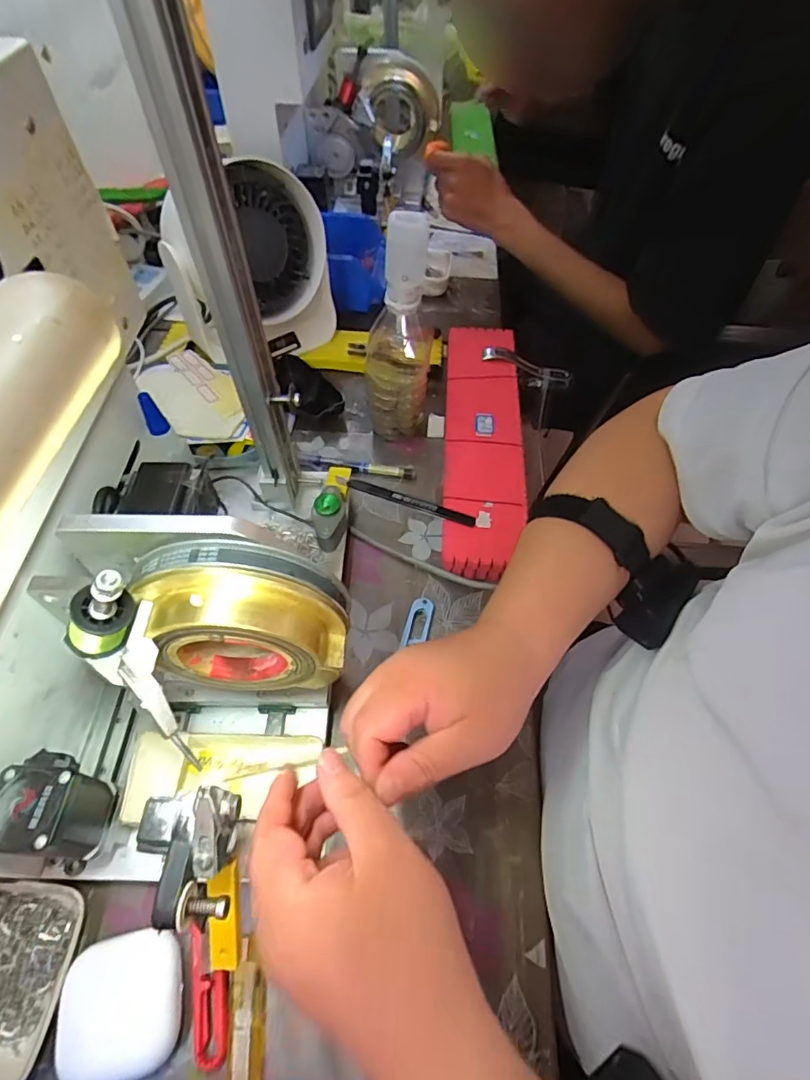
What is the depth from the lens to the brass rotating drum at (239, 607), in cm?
28.6
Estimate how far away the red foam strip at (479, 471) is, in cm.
56.7
